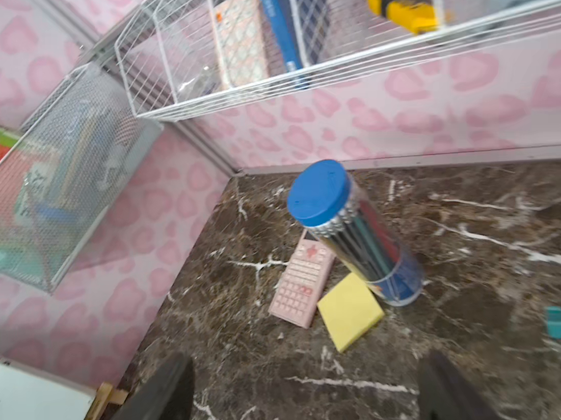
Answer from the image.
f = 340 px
Does the blue lid appear on the right-hand side relative to the gripper? -> yes
Am I, at my fingertips, closer than 43 inches to the pink calculator? -> yes
how far ahead along the gripper direction is the blue lid
(in inches) A rough figure will do. -> 9 inches
